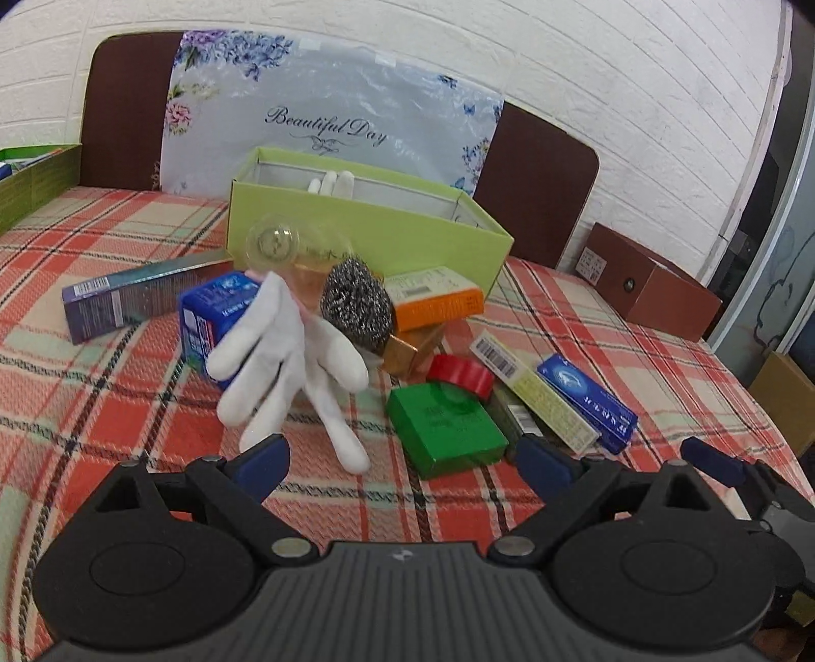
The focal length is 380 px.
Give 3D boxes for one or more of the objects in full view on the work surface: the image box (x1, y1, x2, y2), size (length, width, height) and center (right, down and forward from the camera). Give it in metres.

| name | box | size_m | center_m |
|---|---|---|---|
| green box | [386, 383, 507, 479] | [0.060, 0.058, 0.019] | [0.022, 0.062, 0.230] |

